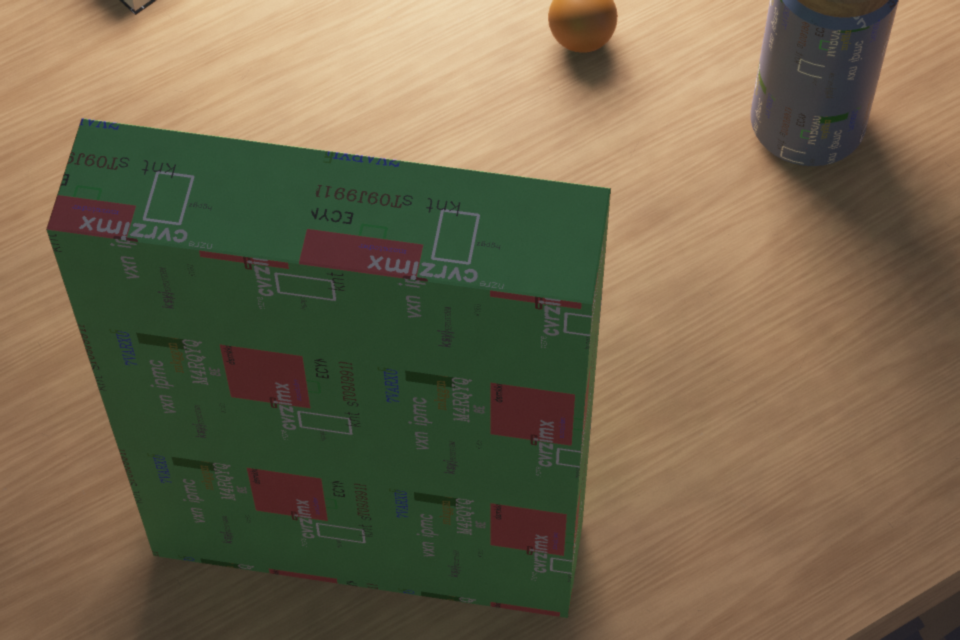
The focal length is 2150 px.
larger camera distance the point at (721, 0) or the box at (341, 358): The point at (721, 0).
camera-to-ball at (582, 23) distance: 120.6 centimeters.
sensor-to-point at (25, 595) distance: 106.7 centimeters.
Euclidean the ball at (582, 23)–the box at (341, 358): 40.1 centimeters.
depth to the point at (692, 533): 108.2 centimeters.
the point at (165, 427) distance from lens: 94.8 centimeters.
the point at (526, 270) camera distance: 80.6 centimeters.
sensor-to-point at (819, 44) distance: 109.8 centimeters.
